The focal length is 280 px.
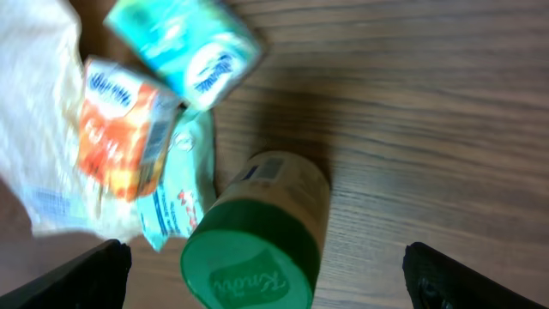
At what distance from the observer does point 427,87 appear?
15.0 cm

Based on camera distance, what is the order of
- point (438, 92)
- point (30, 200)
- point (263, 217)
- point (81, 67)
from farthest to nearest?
point (30, 200) → point (81, 67) → point (438, 92) → point (263, 217)

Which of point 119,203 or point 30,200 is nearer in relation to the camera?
point 119,203

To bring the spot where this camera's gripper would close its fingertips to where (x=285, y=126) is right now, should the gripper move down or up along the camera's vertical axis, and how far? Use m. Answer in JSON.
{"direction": "up", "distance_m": 0.052}

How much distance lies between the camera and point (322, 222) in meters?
0.15

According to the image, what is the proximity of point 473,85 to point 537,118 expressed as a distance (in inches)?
1.44

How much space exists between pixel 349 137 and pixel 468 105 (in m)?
0.07

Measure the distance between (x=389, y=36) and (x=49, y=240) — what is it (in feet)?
1.33

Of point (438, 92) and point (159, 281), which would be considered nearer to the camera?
point (438, 92)

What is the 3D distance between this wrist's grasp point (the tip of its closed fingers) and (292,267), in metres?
0.03

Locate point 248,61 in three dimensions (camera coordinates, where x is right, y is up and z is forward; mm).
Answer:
(-12, 48, 145)

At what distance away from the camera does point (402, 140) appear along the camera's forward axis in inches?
6.52

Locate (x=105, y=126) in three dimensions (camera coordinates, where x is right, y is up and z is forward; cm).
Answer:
(-9.7, 1.6, 16.1)

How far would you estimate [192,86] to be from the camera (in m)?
0.15

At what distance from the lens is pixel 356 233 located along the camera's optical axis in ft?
0.67

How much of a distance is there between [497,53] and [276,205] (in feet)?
0.43

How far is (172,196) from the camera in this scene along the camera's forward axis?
7.77 inches

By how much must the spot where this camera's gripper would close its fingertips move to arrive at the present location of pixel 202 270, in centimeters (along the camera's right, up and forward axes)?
(-3.3, -2.1, 3.7)

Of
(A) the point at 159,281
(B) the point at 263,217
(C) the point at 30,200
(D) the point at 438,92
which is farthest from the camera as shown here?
(A) the point at 159,281

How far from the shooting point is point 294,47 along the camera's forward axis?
160mm

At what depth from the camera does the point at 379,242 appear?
0.20m

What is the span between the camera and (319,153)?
0.603ft

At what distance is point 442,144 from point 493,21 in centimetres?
6.5

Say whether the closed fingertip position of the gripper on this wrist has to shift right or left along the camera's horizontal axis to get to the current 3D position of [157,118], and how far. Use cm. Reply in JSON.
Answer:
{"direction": "left", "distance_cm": 6.5}

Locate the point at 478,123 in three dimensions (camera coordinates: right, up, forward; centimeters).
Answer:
(11.3, 1.6, 15.1)

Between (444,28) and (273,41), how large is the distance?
89mm

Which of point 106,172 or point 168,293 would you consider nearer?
point 106,172
